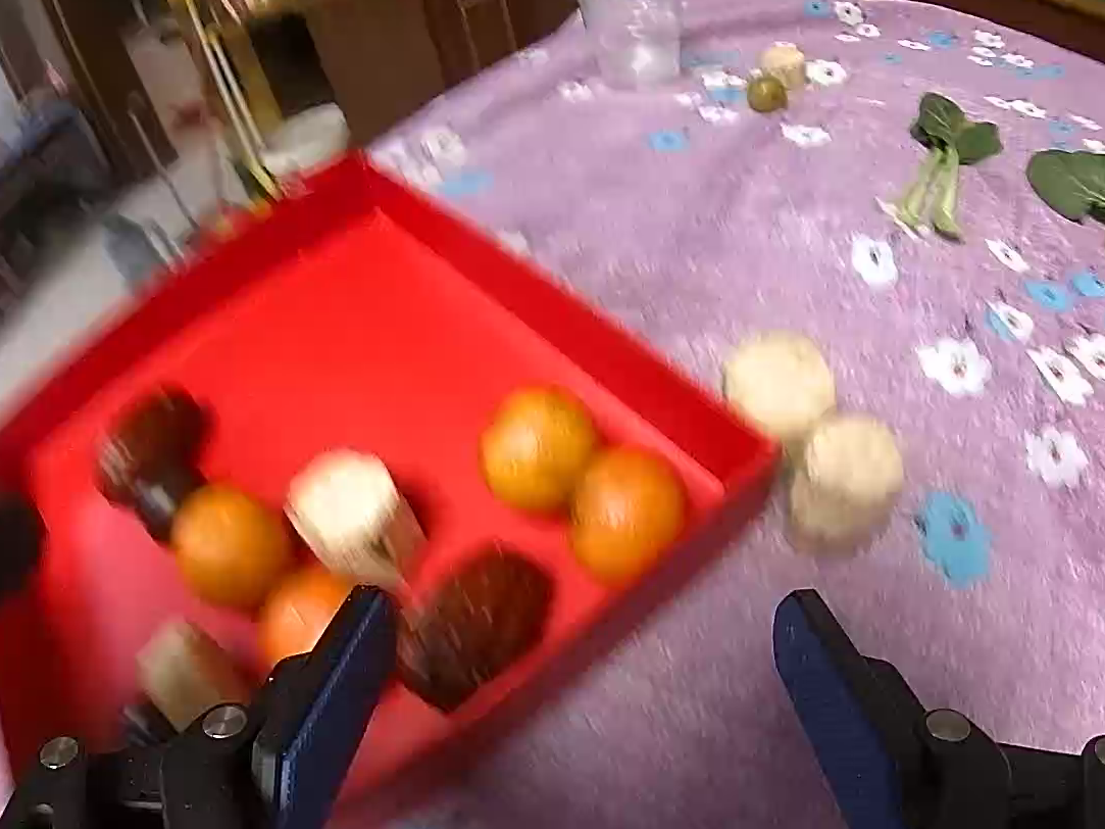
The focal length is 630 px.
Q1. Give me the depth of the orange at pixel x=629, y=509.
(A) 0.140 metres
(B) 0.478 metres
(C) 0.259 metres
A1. A

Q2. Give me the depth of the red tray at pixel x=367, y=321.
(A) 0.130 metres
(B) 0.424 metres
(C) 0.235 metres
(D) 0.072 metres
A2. C

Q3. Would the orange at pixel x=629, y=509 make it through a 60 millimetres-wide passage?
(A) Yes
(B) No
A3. A

